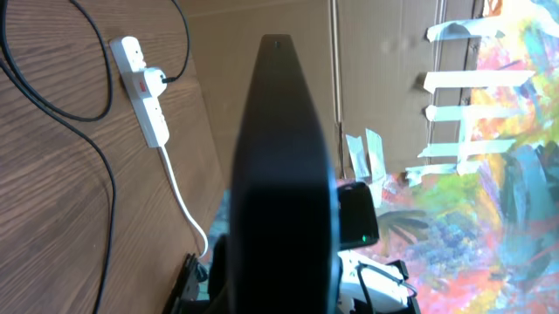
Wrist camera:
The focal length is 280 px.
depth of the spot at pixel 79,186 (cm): 38.4
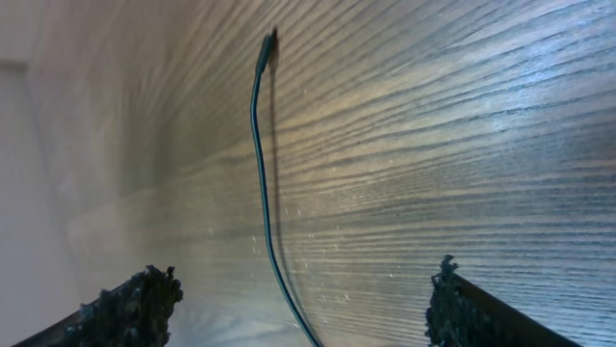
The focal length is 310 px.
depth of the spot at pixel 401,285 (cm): 19.2
